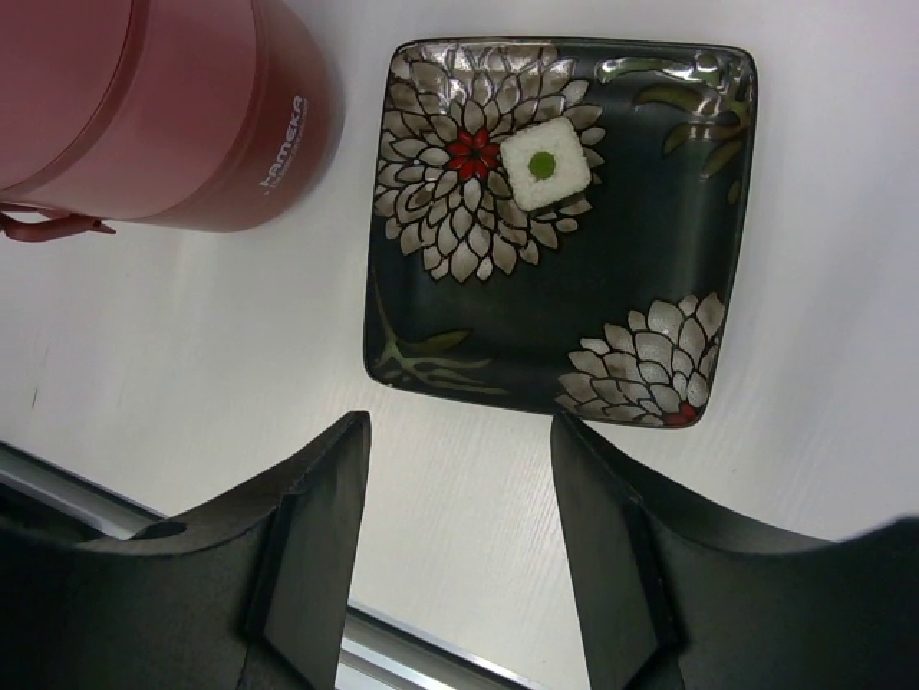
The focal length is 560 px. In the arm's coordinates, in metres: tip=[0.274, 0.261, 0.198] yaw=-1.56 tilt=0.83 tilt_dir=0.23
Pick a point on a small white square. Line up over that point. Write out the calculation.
Small white square: at (553, 140)
Going straight down, the gripper lands at: (532, 366)
Error right in the picture ~ 0.013 m
Error up in the picture ~ 0.117 m
Picture right, in the arm's axes = (cos(yaw), sin(yaw)) = (cos(-1.56), sin(-1.56)) = (0.011, -1.000)
Picture up, in the arm's axes = (-sin(yaw), cos(yaw)) = (1.000, 0.011)
Move = error right * picture right + error up * picture up = 0.013 * (0.011, -1.000) + 0.117 * (1.000, 0.011) = (0.117, -0.012) m
New position = tip + move = (0.274, 0.261) + (0.117, -0.012) = (0.391, 0.249) m
Length of the move = sqrt(0.117**2 + (-0.012)**2) = 0.118 m
Lined up to begin with (within 0.02 m)? 0.118 >= 0.02, so no
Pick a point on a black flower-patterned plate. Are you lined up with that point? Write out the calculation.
Black flower-patterned plate: at (582, 305)
Going straight down, the gripper lands at: (532, 366)
Error right in the picture ~ 0.027 m
Error up in the picture ~ 0.034 m
Picture right, in the arm's axes = (cos(yaw), sin(yaw)) = (cos(-1.56), sin(-1.56)) = (0.011, -1.000)
Picture up, in the arm's axes = (-sin(yaw), cos(yaw)) = (1.000, 0.011)
Move = error right * picture right + error up * picture up = 0.027 * (0.011, -1.000) + 0.034 * (1.000, 0.011) = (0.034, -0.027) m
New position = tip + move = (0.274, 0.261) + (0.034, -0.027) = (0.308, 0.234) m
Length of the move = sqrt(0.034**2 + (-0.027)**2) = 0.043 m
Lined up (within 0.02 m)? 0.043 >= 0.02, so no
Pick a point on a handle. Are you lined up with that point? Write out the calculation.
Handle: at (59, 226)
Going straight down, the gripper lands at: (532, 366)
Error right in the picture ~ -0.202 m
Error up in the picture ~ 0.070 m
Picture right, in the arm's axes = (cos(yaw), sin(yaw)) = (cos(-1.56), sin(-1.56)) = (0.011, -1.000)
Picture up, in the arm's axes = (-sin(yaw), cos(yaw)) = (1.000, 0.011)
Move = error right * picture right + error up * picture up = -0.202 * (0.011, -1.000) + 0.070 * (1.000, 0.011) = (0.068, 0.203) m
New position = tip + move = (0.274, 0.261) + (0.068, 0.203) = (0.342, 0.464) m
Length of the move = sqrt(0.068**2 + 0.203**2) = 0.214 m
Lined up (within 0.02 m)? 0.214 >= 0.02, so no
